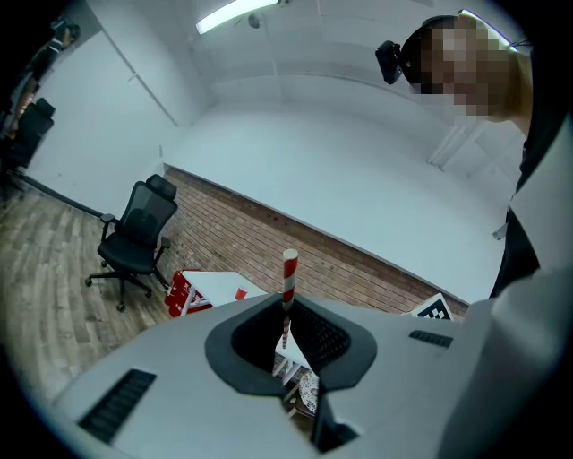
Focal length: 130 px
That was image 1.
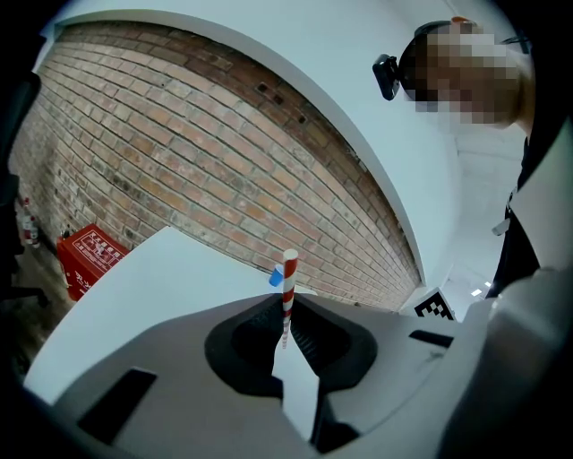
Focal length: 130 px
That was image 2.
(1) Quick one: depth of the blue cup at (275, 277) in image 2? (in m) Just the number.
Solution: 0.55
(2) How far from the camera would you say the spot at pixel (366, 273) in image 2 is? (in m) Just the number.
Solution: 0.94
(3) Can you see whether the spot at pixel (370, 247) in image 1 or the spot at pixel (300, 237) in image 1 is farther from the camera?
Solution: spot at pixel (300, 237) in image 1
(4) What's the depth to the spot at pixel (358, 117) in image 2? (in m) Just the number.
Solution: 0.38
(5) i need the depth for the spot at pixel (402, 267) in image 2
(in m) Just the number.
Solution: 1.20
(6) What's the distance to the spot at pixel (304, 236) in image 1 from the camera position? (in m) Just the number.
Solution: 1.24
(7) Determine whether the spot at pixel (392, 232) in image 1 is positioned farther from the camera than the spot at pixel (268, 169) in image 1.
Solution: no
